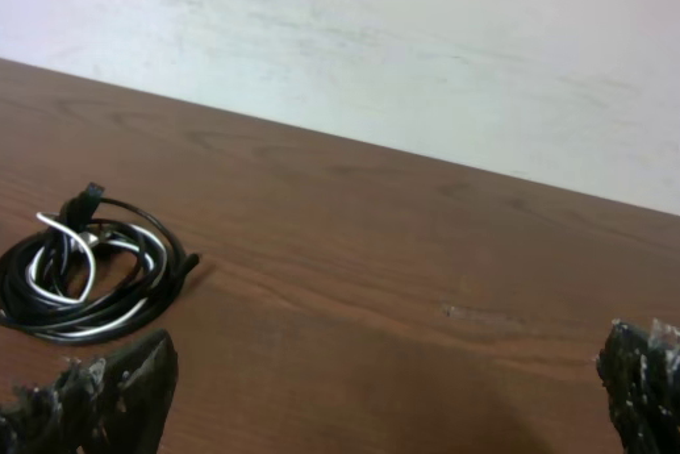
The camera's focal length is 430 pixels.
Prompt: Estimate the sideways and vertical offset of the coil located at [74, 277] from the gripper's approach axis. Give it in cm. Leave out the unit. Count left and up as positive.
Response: (+22.9, -10.1)

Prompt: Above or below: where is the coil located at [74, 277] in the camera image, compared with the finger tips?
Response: above

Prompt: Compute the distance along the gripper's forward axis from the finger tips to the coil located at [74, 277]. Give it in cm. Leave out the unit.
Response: 19.4

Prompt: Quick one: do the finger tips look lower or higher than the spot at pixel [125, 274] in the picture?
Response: lower

